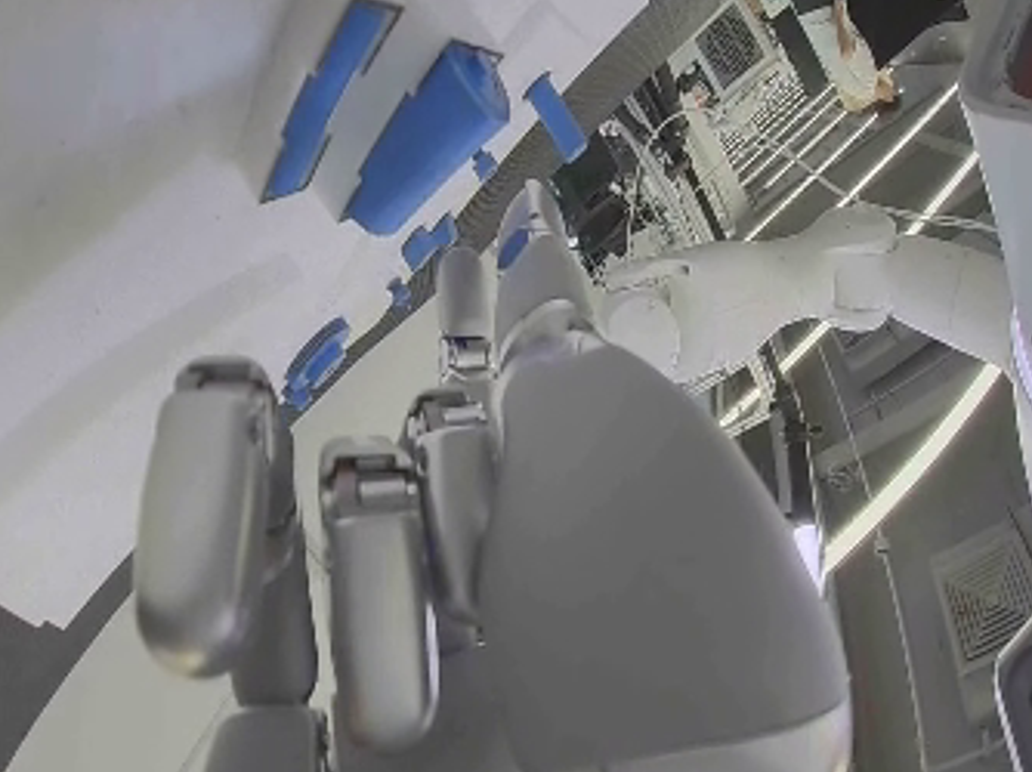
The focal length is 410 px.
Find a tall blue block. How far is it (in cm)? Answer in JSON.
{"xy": [421, 134], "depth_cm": 11.5}
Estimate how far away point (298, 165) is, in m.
0.096
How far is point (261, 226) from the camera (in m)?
0.124
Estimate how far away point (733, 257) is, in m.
0.406
